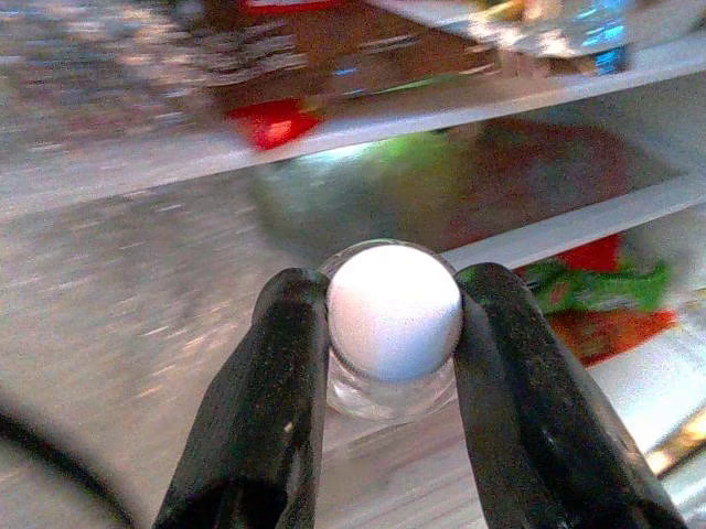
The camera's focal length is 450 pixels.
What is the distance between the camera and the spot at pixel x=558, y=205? 46.9 centimeters
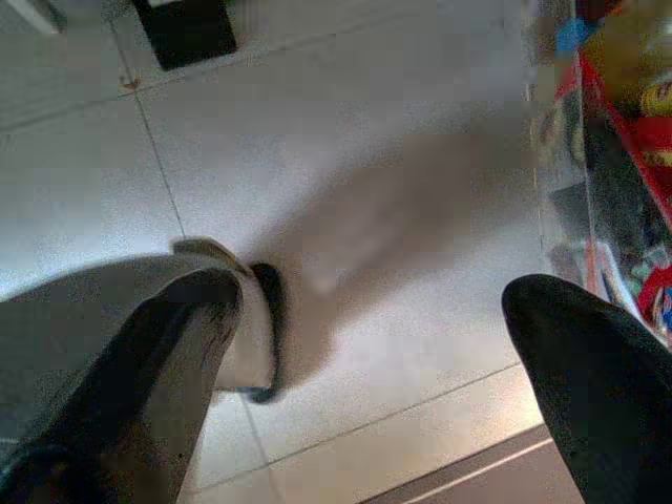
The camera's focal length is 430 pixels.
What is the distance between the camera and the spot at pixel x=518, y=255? 67.5 centimeters
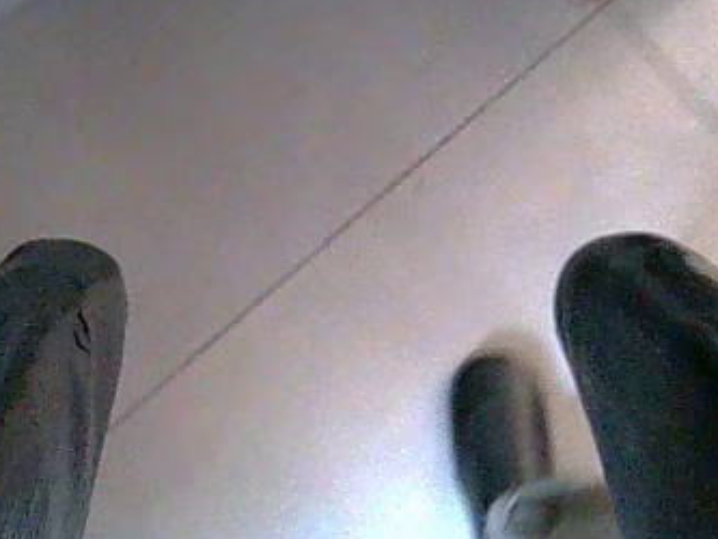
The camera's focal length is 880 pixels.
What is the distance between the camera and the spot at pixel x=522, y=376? 64.3 centimeters
